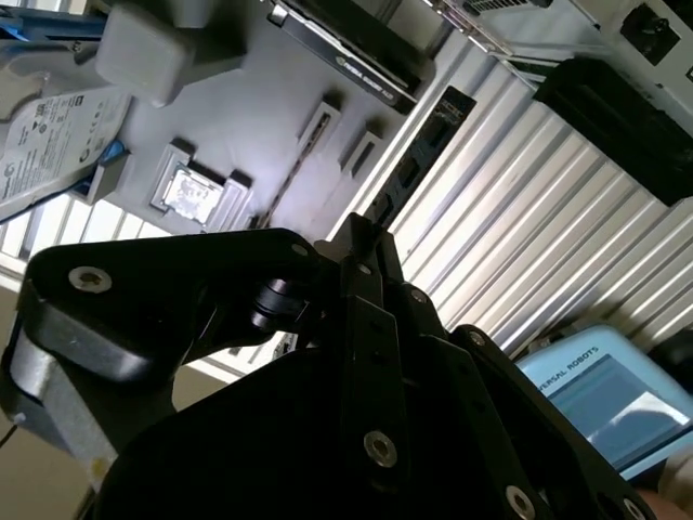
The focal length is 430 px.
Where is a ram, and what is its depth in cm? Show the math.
Pixel: (421, 157)
Edges: (376, 223), (463, 93)
Size in pixels = √((463 - 376)² + (223 - 93)²) = 156 px
True size ≈ 5.2 cm
Distance from the camera = focal length · true size / size in pixels = 430 · 5.2 / 156 = 14.3 cm
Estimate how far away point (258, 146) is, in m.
0.31
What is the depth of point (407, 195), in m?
0.15
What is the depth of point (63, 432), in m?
0.07
